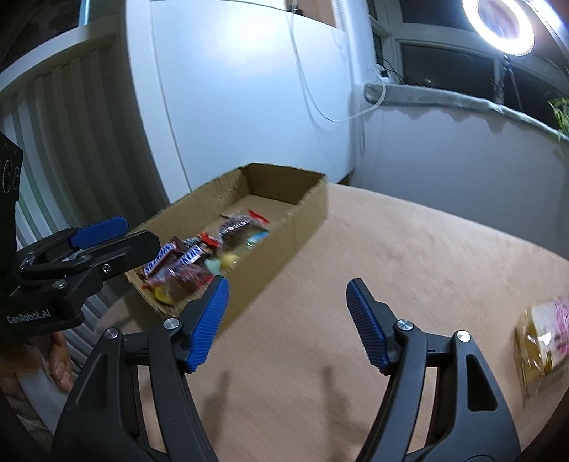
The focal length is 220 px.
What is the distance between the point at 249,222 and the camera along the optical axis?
0.945ft

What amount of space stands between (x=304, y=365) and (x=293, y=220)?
0.14 m

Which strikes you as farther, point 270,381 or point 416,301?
point 416,301

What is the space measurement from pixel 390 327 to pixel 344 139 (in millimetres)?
695

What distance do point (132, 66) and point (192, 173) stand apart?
189mm

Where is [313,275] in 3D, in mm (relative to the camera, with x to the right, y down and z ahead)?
(31, 55, 232)

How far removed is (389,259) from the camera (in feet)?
0.76

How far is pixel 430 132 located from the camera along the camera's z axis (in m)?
0.53

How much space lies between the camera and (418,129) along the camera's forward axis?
55.5 centimetres

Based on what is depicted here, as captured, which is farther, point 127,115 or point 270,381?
point 127,115

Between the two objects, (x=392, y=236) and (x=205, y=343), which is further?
(x=392, y=236)

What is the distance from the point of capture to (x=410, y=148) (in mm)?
606

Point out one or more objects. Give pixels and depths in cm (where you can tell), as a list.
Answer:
- pink-and-gold packet (544,341)
- box (309,210): 25.7 cm

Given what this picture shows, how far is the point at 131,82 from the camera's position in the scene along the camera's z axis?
18.0cm

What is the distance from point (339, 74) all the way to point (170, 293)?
695 millimetres

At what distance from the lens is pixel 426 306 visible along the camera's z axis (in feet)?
0.56

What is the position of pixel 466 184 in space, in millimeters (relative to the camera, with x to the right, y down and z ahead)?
(588, -133, 522)

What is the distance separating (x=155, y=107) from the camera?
8.63 inches
